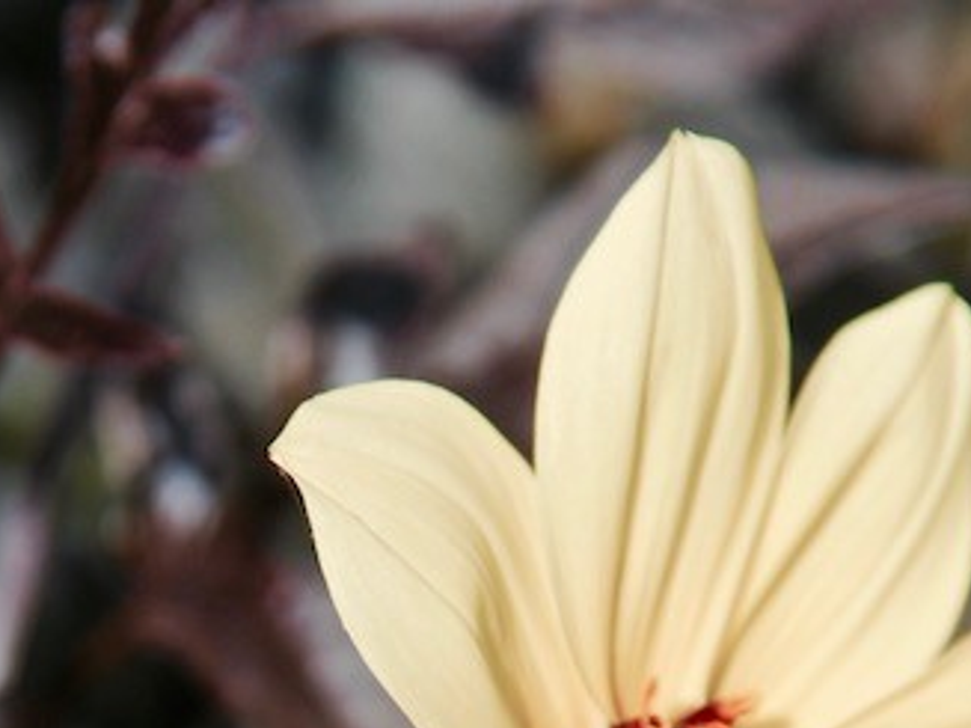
- If you measured from the camera, how much farther would the spot at pixel 910,120 be than the sunlit petal at 663,426? Answer in a sentence.
- That's about 14.0 centimeters.
- Can you measure the spot at pixel 803,551 to the sunlit petal at 663,426? Answer in a sentence.
- It comes to 2.0 centimeters.
- For the log: distance between the spot at pixel 497,524 and the spot at pixel 910,120? Tell me briefly.
- ~16.0 centimeters
- Quick one: depth of the spot at pixel 497,524? Tell me briefly.
- Somewhere near 24.1 centimeters.
- Tell me the distance from the camera to the spot at pixel 803,551. Answer in a sentence.
- It's roughly 26.0 centimeters from the lens.
- Let me know the depth of the spot at pixel 767,560. Tell me briefly.
- 25.9 centimeters, roughly.
